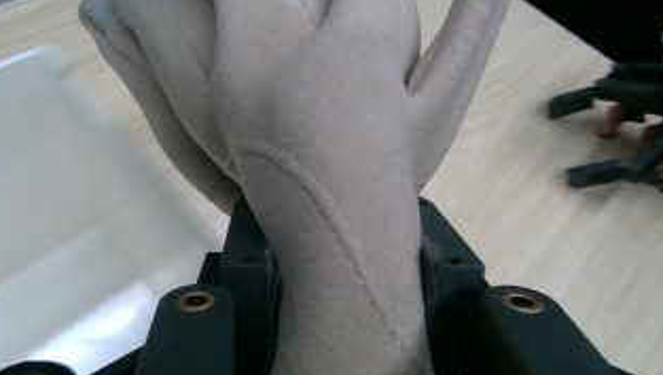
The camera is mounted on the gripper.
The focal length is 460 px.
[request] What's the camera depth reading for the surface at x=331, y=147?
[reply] About 3.3 in
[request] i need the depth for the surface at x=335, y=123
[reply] About 3.4 in
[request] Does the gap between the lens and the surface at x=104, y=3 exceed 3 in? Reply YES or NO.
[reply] YES
